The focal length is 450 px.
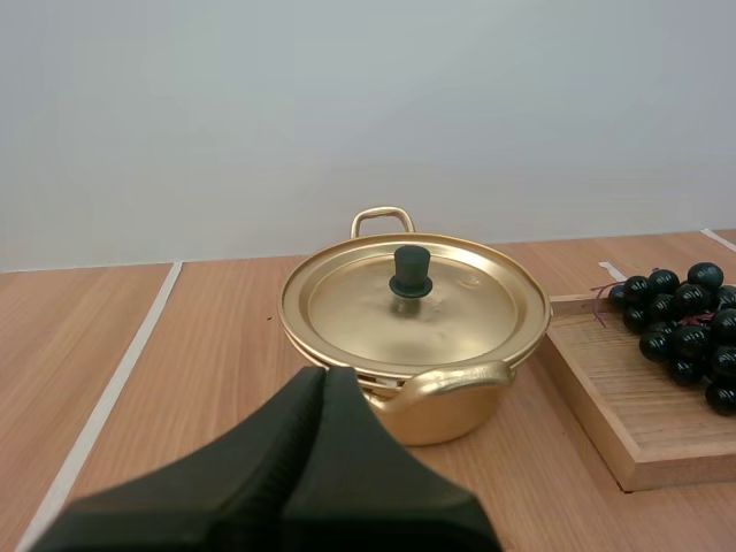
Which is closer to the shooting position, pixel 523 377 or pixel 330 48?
pixel 523 377

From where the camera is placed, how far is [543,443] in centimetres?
27.3

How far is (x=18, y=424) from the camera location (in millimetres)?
289

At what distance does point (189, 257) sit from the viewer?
47.7 centimetres

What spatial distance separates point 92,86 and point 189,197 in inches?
4.75

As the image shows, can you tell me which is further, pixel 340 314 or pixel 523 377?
pixel 523 377

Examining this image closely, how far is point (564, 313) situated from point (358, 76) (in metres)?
0.275

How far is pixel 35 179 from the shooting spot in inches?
16.49

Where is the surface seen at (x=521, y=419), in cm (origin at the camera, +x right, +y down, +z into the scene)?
(9.4, 9.4, 29.0)

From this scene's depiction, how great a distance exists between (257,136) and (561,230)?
13.66 inches

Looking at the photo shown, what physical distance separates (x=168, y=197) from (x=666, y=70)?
0.503 m

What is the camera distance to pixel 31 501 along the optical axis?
0.242 m

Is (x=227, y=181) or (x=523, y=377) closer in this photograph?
(x=523, y=377)

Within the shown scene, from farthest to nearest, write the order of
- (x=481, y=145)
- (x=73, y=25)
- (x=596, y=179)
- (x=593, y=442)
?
(x=596, y=179) → (x=481, y=145) → (x=73, y=25) → (x=593, y=442)

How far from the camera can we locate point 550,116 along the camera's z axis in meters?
0.442

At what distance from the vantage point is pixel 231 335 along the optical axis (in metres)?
0.370

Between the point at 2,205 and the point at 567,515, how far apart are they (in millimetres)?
536

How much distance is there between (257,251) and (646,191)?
43.7 cm

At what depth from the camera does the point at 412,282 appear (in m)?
0.276

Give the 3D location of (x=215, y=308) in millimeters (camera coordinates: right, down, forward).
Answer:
(-145, 31, 403)

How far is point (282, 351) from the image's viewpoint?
352 mm

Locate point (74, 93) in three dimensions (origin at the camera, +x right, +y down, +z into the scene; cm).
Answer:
(-26.3, -15.8, 38.5)

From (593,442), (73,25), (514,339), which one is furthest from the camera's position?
(73,25)
